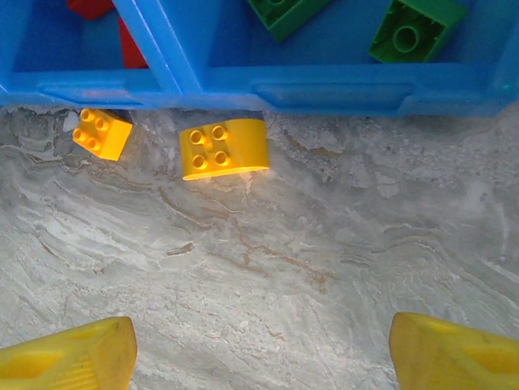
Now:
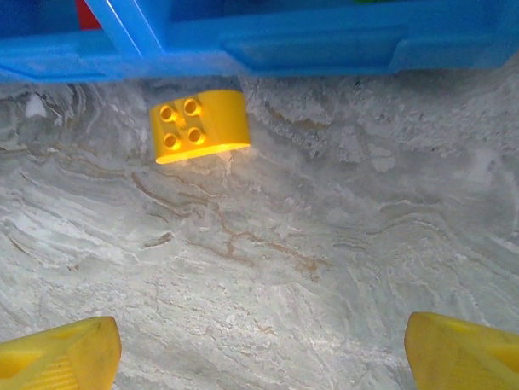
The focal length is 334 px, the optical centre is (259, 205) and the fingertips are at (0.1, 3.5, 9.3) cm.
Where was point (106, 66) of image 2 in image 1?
[148, 99]
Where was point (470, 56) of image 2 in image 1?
[467, 109]
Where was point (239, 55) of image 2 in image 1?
[266, 96]
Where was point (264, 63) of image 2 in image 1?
[287, 102]
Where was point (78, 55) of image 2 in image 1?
[125, 90]
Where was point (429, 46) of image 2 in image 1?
[429, 99]
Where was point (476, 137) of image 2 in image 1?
[471, 171]
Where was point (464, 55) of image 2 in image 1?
[462, 108]
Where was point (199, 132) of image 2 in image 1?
[225, 155]
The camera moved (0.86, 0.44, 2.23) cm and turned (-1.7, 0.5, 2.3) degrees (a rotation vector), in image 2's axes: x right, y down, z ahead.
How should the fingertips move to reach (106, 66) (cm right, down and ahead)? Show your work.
Same point in image 1: (148, 99)
Lens distortion: small
Without the rotation = (148, 99) rotated by (1.7, -0.5, -2.3) degrees = (139, 92)
Disparity in x = 139 - 106 = 33 px
Pixels from centre = 139 - 259 = -120 px
Depth = (focal length * move right - pixels from centre * move ahead) / disparity = (334 * 0.86 - (-120) * 2.23) / 33 = (287.24 - (-267.6)) / 33 = 554.84 / 33 = 16.8 cm
Right of the camera: about -7.8 cm
Down from the camera: about -7.1 cm
Offset = (right, down, depth) - fingertips = (-7.8, -7.1, 16.8) - (0.1, 3.5, 9.3) = (-7.9, -10.6, 7.5) cm
Between the fingers? no
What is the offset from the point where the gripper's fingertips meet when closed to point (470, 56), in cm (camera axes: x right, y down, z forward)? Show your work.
Same point in image 1: (467, 109)
Lens distortion: small
Without the rotation = (467, 109) rotated by (1.7, -0.5, -2.3) degrees = (461, 90)
Disparity in y = 90 - 56 = 34 px
Pixels from centre = 90 - 205 = -115 px
Depth = (focal length * move down - pixels from centre * move ahead) / disparity = (334 * 0.44 - (-115) * 2.23) / 34 = (146.96 - (-256.45)) / 34 = 403.41 / 34 = 11.9 cm
Right of the camera = (x - centre x) * depth / focal length = (470 - 259) * 11.9 / 334 = 7.5 cm
Down from the camera = (y - centre y) * depth / focal length = (56 - 205) * 11.9 / 334 = -5.3 cm
Offset = (right, down, depth) - fingertips = (7.5, -5.3, 11.9) - (0.1, 3.5, 9.3) = (7.4, -8.8, 2.6) cm
Between the fingers? no
